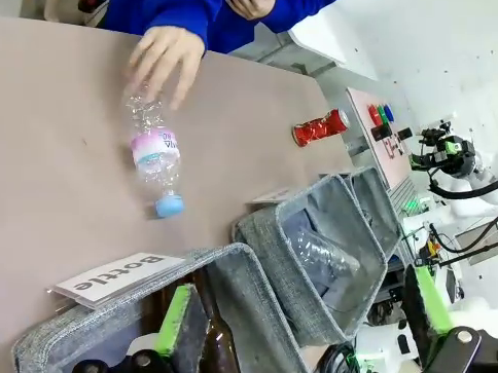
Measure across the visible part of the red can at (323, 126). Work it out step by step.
Real size: about 13.0 cm
Edges: (294, 139), (347, 117)
Size in the image = sqrt((347 - 294)^2 + (139 - 117)^2) = 57 px
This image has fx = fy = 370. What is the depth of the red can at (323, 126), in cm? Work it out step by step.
Distance = focal length * real size / size in the image = 370 * 13.0 / 57 = 84.4 cm
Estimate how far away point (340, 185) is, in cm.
72.5
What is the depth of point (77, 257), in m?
0.32
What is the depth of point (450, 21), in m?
2.90
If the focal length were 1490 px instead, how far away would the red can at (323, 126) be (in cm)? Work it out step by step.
Distance = focal length * real size / size in the image = 1490 * 13.0 / 57 = 339.8 cm
